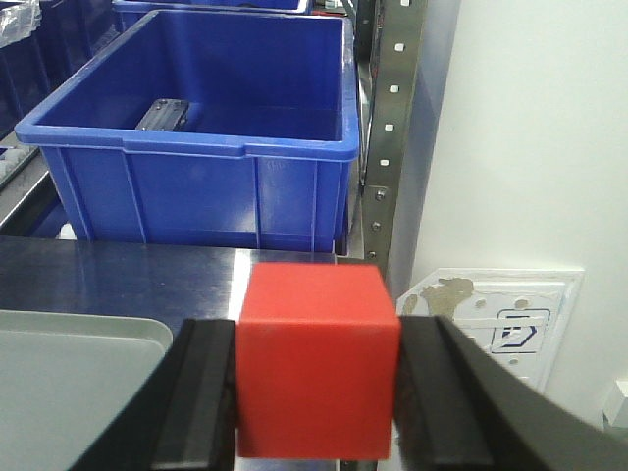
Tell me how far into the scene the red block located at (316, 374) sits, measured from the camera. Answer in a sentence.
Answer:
The z-distance from the camera to the red block located at (316, 374) is 103 millimetres.
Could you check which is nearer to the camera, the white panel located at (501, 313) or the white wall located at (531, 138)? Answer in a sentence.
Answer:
Between the white wall located at (531, 138) and the white panel located at (501, 313), the nearer to the camera turns out to be the white wall.
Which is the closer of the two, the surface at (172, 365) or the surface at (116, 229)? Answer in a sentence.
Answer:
Of the surface at (172, 365) and the surface at (116, 229), the one in front from the camera's view is the surface at (172, 365).
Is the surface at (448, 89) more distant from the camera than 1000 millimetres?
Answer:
no
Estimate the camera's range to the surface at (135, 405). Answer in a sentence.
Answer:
Measured from the camera, the surface at (135, 405) is 83 millimetres away.
